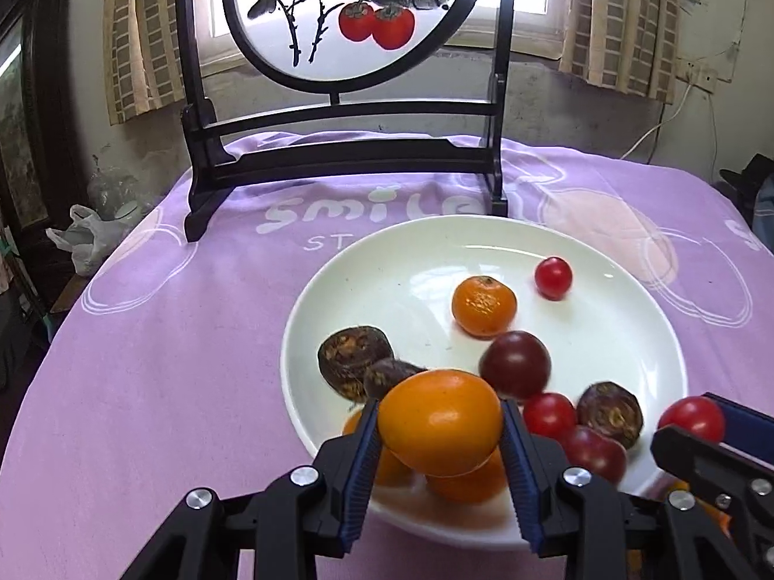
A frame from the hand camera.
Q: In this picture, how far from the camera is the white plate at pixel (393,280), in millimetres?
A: 273
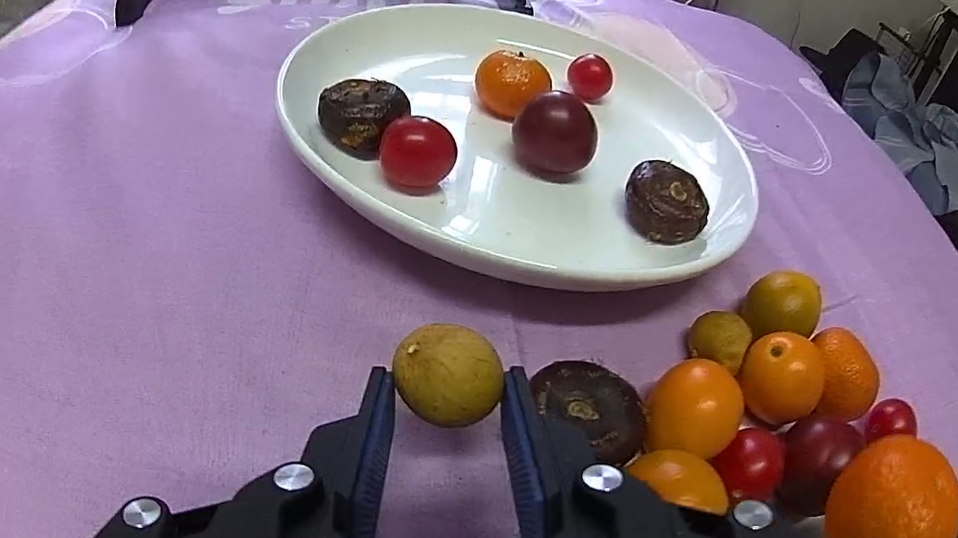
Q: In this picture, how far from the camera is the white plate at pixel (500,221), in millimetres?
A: 215
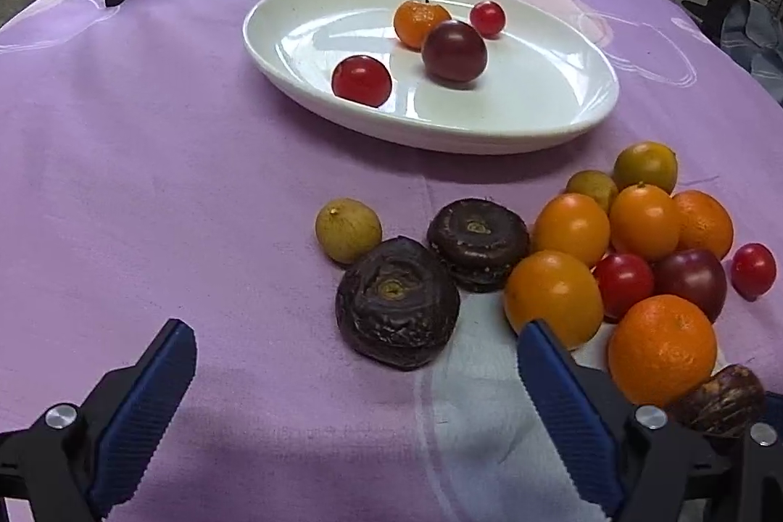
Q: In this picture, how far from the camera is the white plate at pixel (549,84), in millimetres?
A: 293
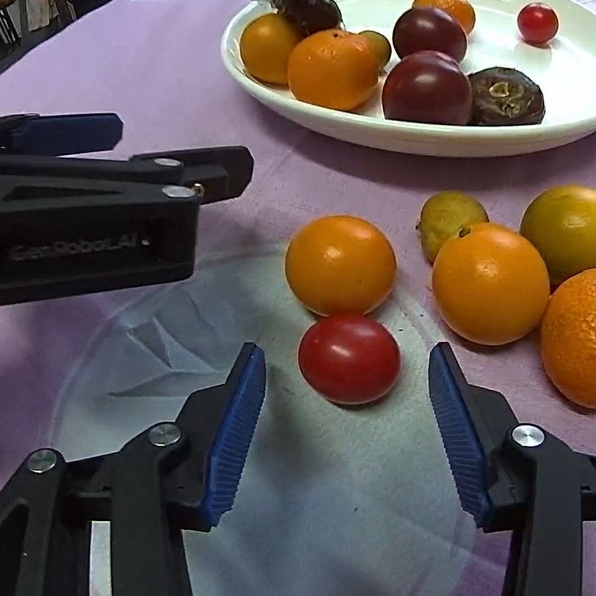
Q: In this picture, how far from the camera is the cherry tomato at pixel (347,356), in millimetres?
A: 119
